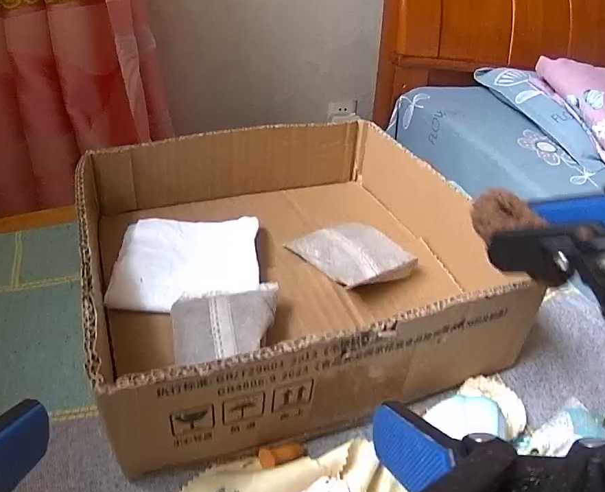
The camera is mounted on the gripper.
Measured from the camera, the closer of the spot at (57, 99) and the spot at (75, 298) is the spot at (75, 298).
Along the camera's viewing axis, the spot at (485, 427) is 0.24 m out.
Of the spot at (527, 355) and the spot at (293, 32), the lower depth value goes to the spot at (527, 355).
The spot at (97, 340) sits 0.21 m from the camera.
